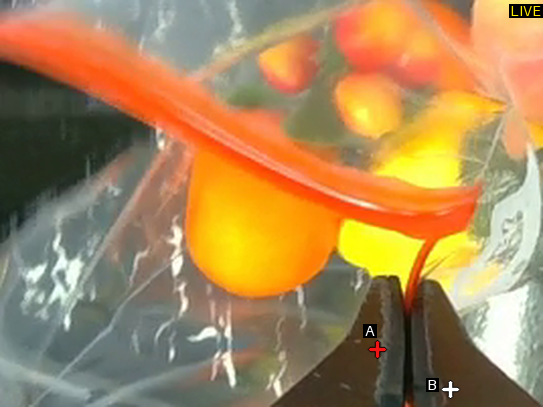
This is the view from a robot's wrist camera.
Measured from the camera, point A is 0.106 meters away.
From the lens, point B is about 0.089 meters away.
